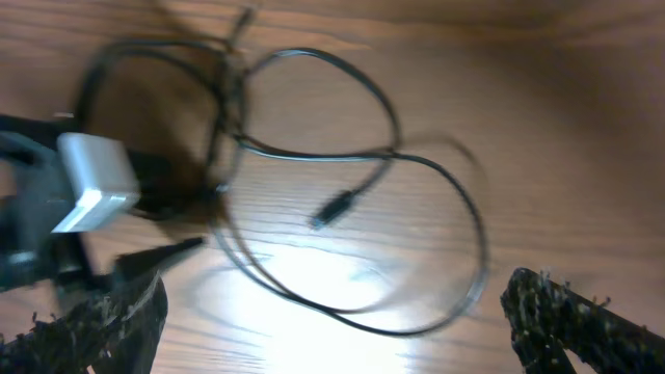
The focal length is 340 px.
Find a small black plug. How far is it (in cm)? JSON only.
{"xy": [338, 206], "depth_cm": 29.1}
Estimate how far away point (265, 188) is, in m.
0.30
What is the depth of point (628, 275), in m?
0.27
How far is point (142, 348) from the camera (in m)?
0.09
